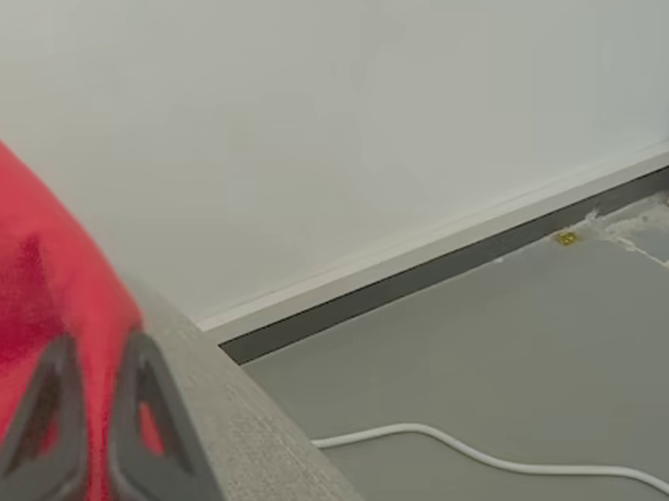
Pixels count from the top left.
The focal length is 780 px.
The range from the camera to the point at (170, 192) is 58 centimetres.
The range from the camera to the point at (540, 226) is 88 centimetres.
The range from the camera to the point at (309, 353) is 72 centimetres.
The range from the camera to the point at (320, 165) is 66 centimetres.
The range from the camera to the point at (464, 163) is 78 centimetres.
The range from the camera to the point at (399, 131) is 69 centimetres.
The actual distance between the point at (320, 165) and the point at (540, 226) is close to 31 centimetres.
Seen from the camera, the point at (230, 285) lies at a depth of 68 centimetres.
